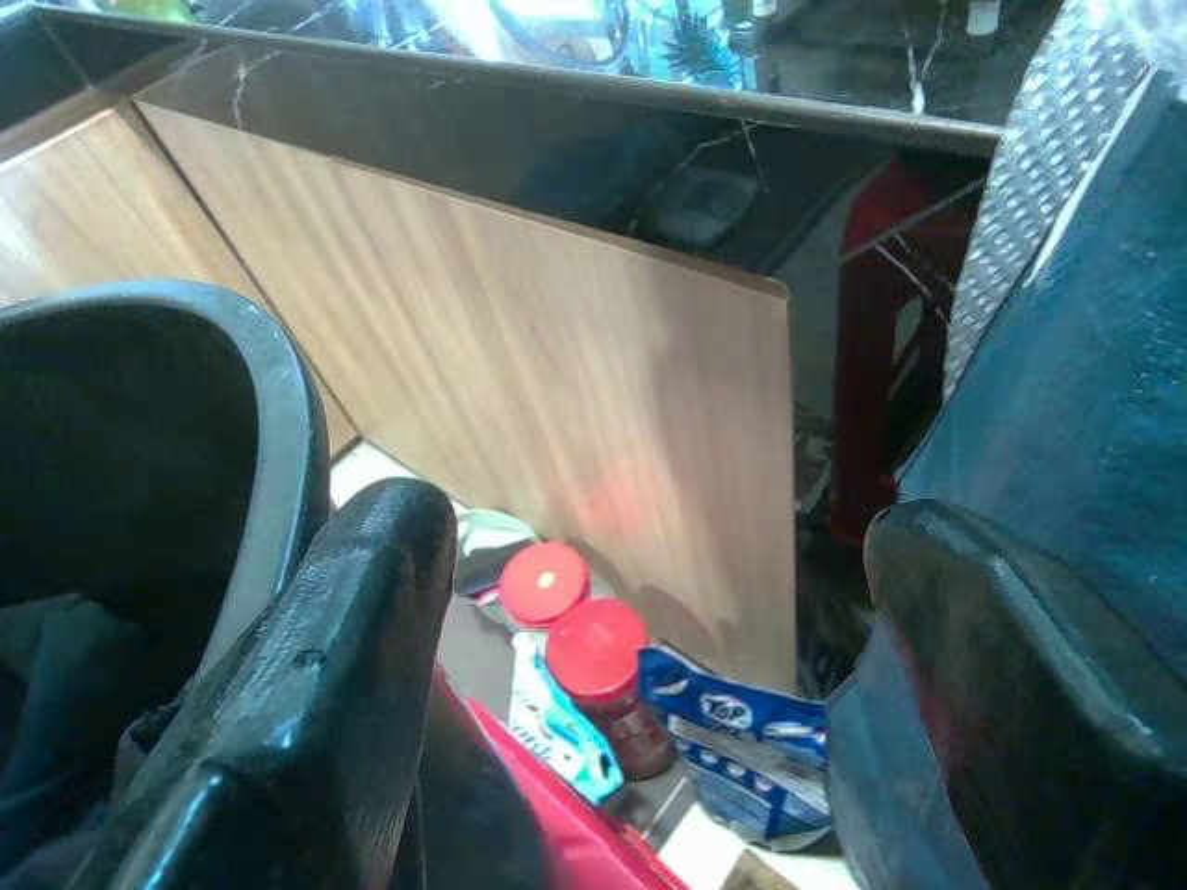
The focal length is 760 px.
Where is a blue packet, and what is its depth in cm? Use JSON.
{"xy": [748, 740], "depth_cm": 73.6}
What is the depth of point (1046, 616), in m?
0.07
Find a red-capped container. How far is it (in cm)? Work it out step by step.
Location: (546, 575)
Opposite edges: (505, 611), (578, 555)
Span in the image = √((578 - 505)² + (611 - 555)²) = 92 px
Physical span ≈ 11.0 cm
Depth = focal length × physical span / span in the image = 760 × 11.0 / 92 = 90.9 cm
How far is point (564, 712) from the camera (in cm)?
83.6
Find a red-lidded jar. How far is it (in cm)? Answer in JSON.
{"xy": [596, 640], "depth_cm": 81.4}
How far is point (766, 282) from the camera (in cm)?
40.5
